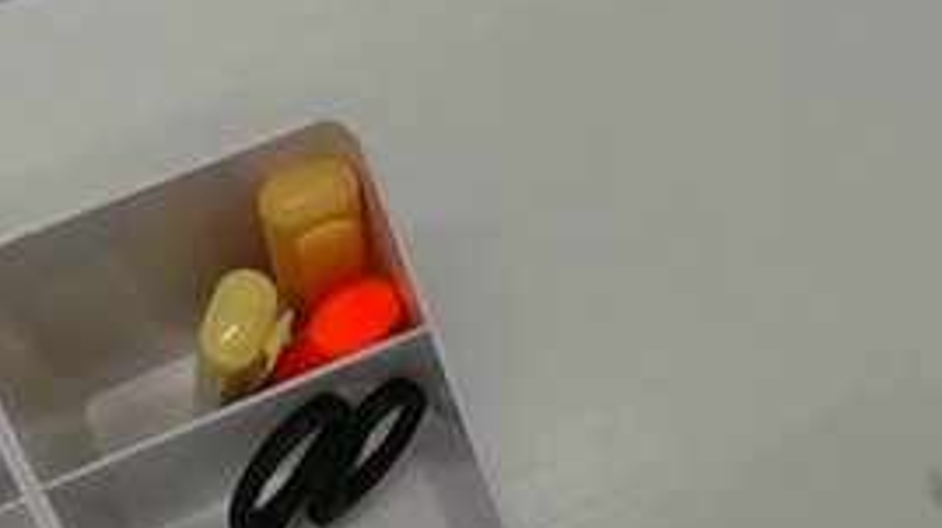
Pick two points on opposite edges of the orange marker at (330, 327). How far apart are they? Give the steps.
Real size ≈ 2.9 cm
Opposite edges: (284, 347), (400, 297)
Size in pixels = √((400 - 284)² + (347 - 297)²) = 126 px
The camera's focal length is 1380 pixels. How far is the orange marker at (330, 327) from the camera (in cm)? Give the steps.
Depth = focal length × real size / size in pixels = 1380 × 2.9 / 126 = 31.8 cm
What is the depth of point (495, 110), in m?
0.438
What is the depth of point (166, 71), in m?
0.433
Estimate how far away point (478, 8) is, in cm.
44.3
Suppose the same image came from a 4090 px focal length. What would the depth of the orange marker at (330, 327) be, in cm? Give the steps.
Depth = focal length × real size / size in pixels = 4090 × 2.9 / 126 = 94.1 cm
